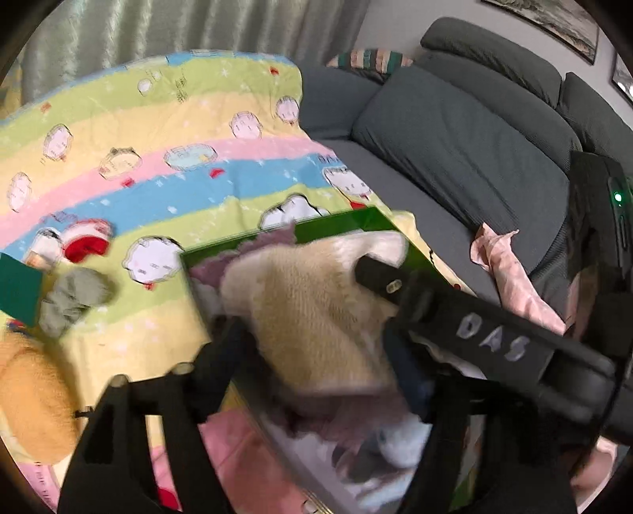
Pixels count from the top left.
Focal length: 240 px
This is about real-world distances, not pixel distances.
> How far are the spot at pixel (130,326) and the spot at pixel (173,114) from each other? Use a full sentence.
The spot at pixel (130,326) and the spot at pixel (173,114) are 44.1 centimeters apart.
> How far are the spot at pixel (385,93) and the spot at pixel (418,63) from each other? Use a full sentence.
The spot at pixel (385,93) and the spot at pixel (418,63) are 26.7 centimeters apart.
> How far are the spot at pixel (364,60) and the spot at pixel (147,250) from each other? Use a full sentence.
The spot at pixel (364,60) and the spot at pixel (147,250) are 97.0 centimeters apart.
> What distance separates the spot at pixel (147,250) from the camera? Use a full sentence.
The distance from the camera to the spot at pixel (147,250) is 23.2 centimeters.
> Would the spot at pixel (130,326) be more than 11 centimeters from the camera in this shot?
yes
> What distance separates the spot at pixel (364,60) from the camera? Use a full sentence.
The camera sees the spot at pixel (364,60) at a depth of 69.5 centimeters.
